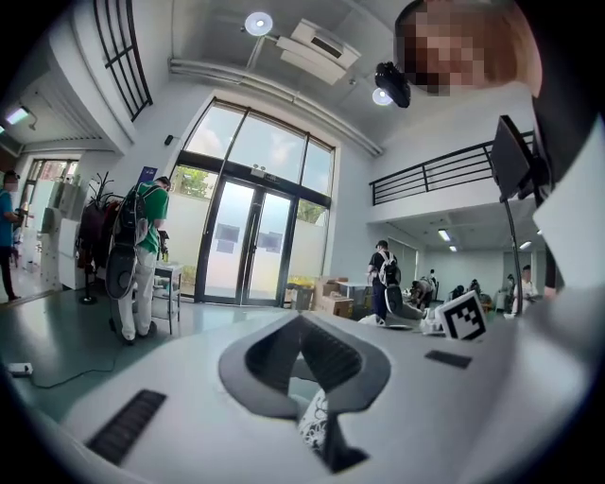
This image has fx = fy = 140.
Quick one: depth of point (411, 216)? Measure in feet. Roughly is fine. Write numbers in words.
Nine feet
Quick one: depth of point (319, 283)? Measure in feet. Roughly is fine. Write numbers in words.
Nine feet
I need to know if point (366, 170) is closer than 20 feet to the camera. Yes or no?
Yes
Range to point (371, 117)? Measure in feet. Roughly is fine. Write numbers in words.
Eleven feet
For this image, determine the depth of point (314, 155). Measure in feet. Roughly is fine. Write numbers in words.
Eleven feet
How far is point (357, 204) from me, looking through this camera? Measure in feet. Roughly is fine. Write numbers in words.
Eleven feet
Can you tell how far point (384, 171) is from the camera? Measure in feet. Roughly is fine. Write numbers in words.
Eleven feet
